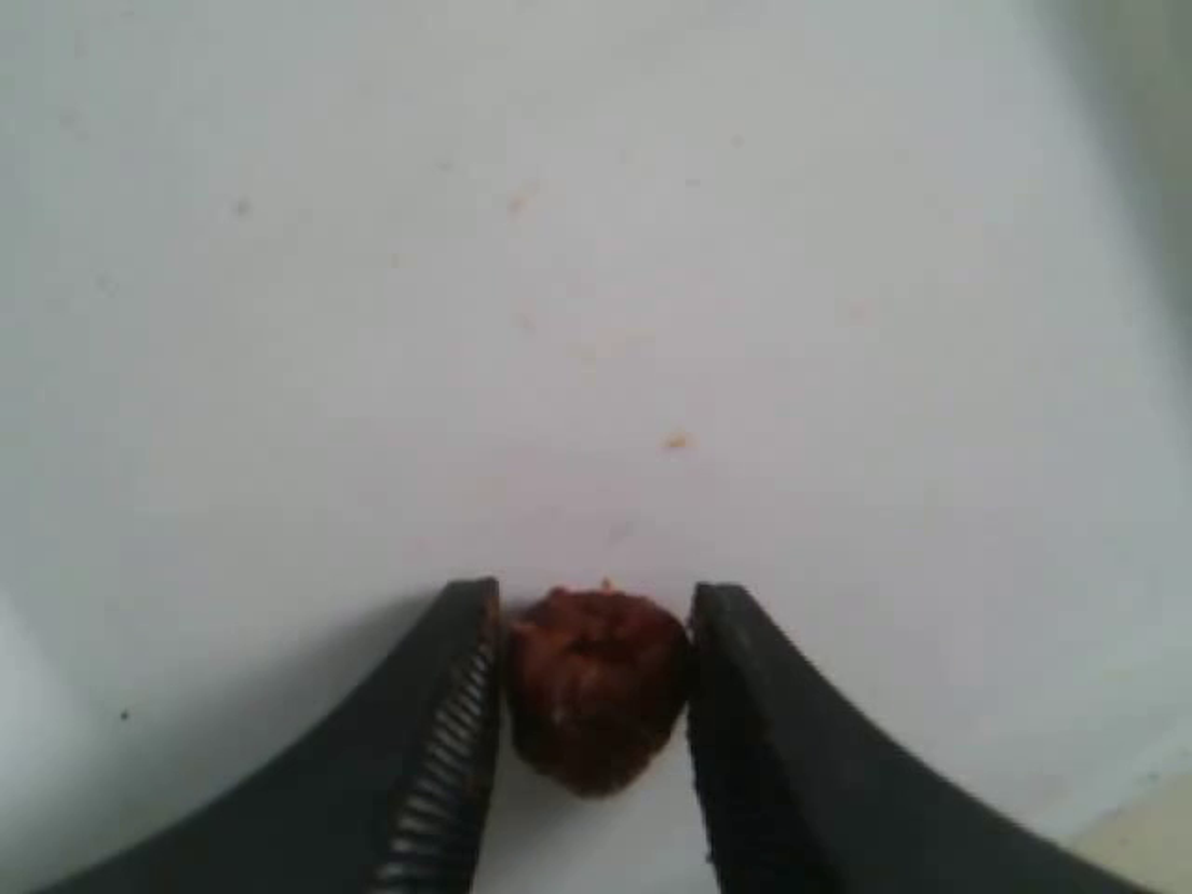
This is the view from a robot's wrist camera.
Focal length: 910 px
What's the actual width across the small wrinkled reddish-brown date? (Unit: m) About 0.022 meters.
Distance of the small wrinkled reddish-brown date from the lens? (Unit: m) About 0.109 meters.
